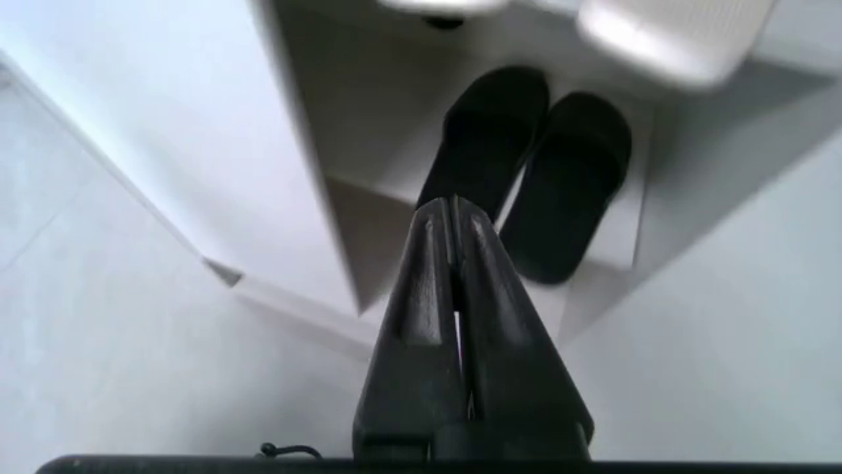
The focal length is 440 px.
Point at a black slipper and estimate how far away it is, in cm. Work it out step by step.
Pixel: (576, 165)
Edges: (526, 171), (605, 206)
Span in the image = √((605 - 526)² + (206 - 171)²) = 86 px
Real span ≈ 8.6 cm
Depth = focal length · real span / span in the image = 440 · 8.6 / 86 = 44.0 cm
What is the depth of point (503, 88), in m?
0.477
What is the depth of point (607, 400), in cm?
38.5
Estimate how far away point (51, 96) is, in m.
0.395
